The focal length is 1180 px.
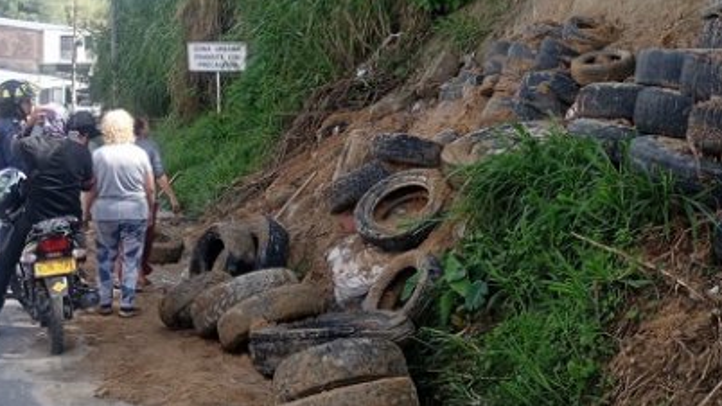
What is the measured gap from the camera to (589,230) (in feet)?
23.2

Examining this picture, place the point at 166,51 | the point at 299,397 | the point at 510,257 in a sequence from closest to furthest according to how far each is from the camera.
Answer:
the point at 299,397, the point at 510,257, the point at 166,51

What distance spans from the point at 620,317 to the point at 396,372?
128 centimetres

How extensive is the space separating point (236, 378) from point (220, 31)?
16268 mm

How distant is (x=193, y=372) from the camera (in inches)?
308

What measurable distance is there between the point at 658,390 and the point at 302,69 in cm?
1257

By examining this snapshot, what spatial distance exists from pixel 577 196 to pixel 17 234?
4.20 metres

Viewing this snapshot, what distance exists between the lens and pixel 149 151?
11101mm

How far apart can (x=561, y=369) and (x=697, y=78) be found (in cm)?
221

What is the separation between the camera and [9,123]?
11.5 m

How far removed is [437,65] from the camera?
14509mm

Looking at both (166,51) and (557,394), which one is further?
(166,51)

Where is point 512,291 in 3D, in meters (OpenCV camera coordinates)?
(0.92, 0.54, 7.12)

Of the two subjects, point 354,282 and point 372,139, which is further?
point 372,139

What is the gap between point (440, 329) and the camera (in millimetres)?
7276

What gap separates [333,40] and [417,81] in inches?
120

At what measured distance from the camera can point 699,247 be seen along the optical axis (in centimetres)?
674

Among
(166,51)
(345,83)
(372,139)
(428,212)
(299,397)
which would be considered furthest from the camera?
(166,51)

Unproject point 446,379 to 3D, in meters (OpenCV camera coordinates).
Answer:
(0.50, 1.04, 6.96)

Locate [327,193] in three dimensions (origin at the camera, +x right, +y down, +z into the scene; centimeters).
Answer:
(-29, -9, 1053)

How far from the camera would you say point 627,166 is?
7426 mm

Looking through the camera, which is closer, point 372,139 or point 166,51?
point 372,139

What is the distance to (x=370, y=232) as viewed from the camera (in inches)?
356
